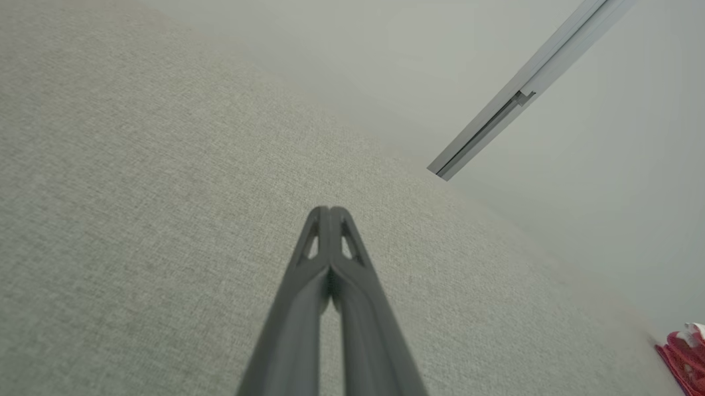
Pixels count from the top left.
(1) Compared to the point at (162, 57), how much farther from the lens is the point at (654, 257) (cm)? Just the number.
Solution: 55.1
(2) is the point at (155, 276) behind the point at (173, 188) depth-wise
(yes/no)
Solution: No
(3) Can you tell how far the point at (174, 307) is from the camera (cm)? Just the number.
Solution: 15.1
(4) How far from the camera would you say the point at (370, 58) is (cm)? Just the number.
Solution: 66.3
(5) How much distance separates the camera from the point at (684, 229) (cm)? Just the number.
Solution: 78.6
